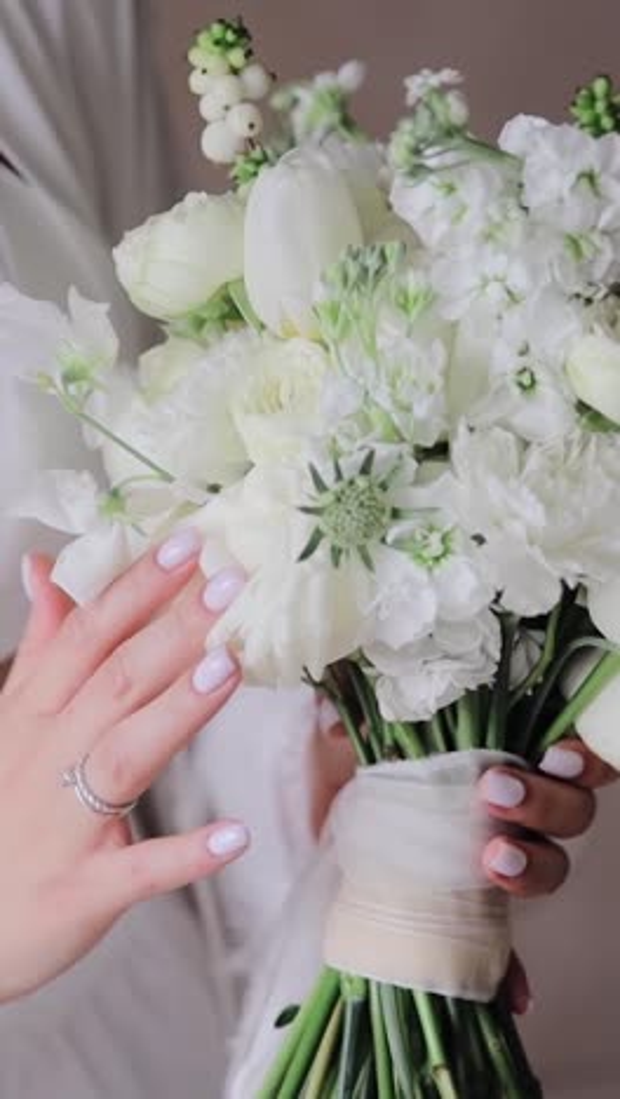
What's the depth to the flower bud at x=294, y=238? 696 millimeters.
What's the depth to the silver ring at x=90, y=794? 779 millimeters.
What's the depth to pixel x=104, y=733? 776 millimeters.
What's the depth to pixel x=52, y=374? 730 millimeters.
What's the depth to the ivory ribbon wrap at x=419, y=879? 742 millimeters.
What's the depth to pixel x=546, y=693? 741 millimeters.
